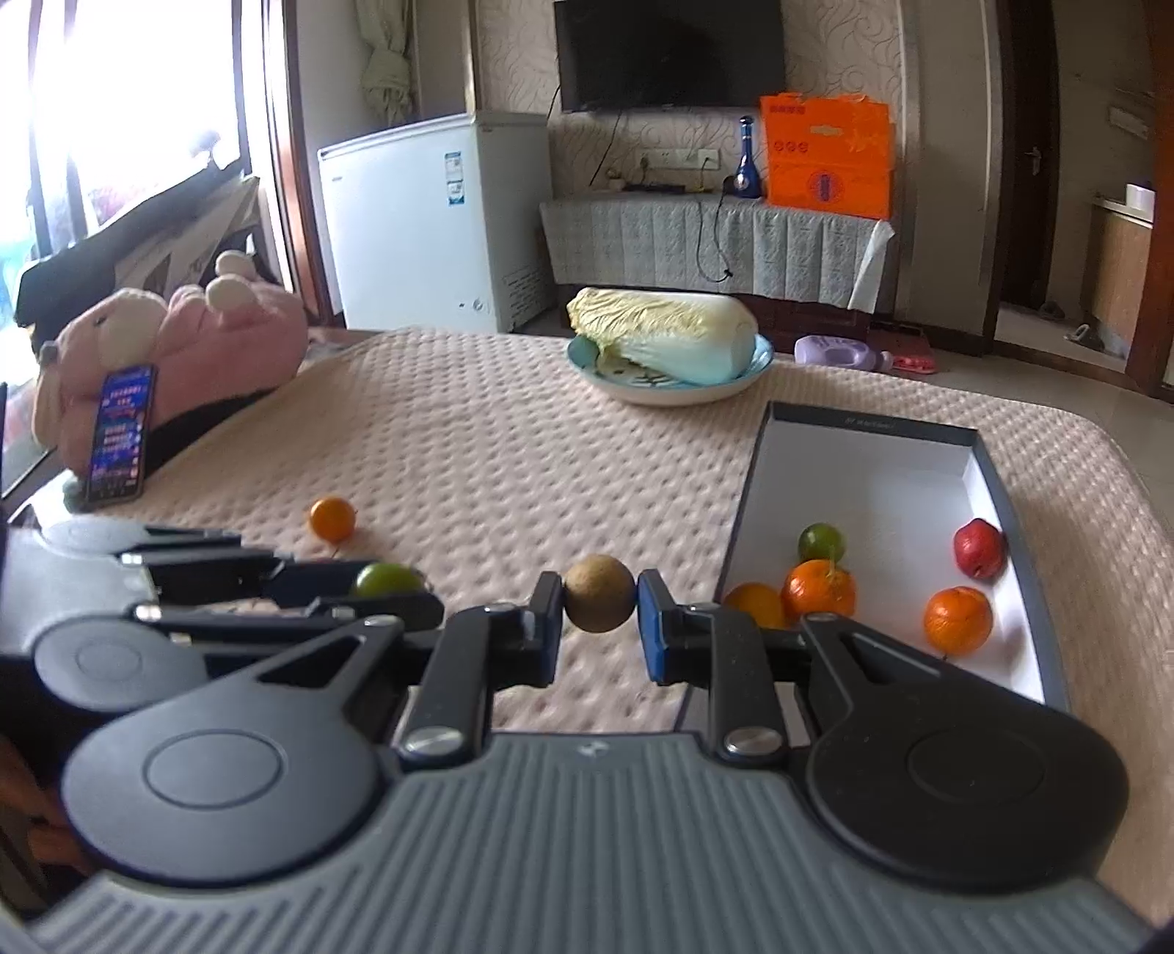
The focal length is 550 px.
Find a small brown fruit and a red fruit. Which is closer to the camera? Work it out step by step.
Small brown fruit: at (596, 588), depth ≈ 12.6 cm
Red fruit: at (980, 548), depth ≈ 25.6 cm
Comparison: 12.6 < 25.6
Closer to the camera: small brown fruit
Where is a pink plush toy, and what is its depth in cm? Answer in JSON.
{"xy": [234, 339], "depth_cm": 50.2}
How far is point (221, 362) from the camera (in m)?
0.49
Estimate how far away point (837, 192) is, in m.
1.43
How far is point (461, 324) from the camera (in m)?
1.99
